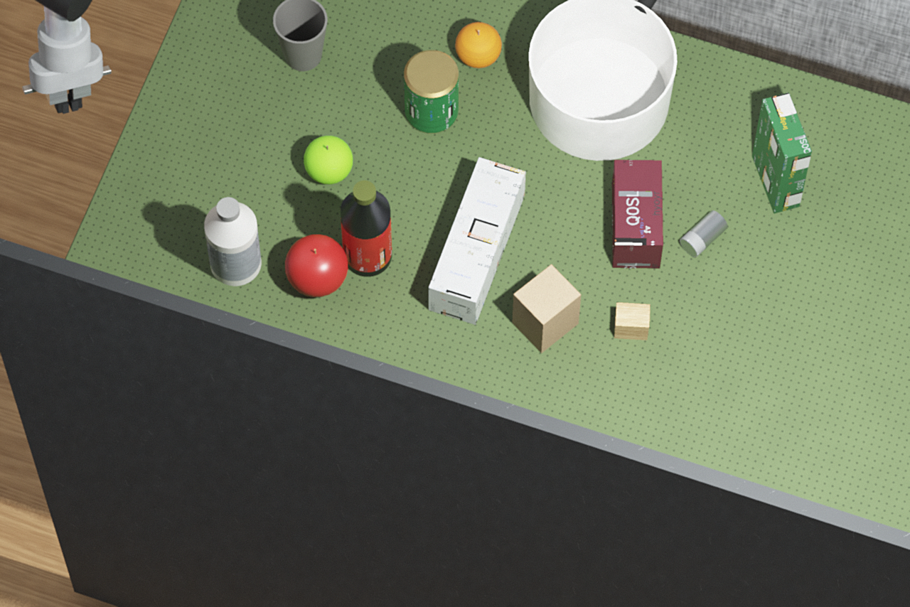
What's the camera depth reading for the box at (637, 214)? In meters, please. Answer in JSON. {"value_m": 4.28}
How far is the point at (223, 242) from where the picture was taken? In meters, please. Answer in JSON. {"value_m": 4.21}
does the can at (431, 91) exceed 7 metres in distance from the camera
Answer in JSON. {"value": false}
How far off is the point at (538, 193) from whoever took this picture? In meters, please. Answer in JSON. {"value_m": 4.38}
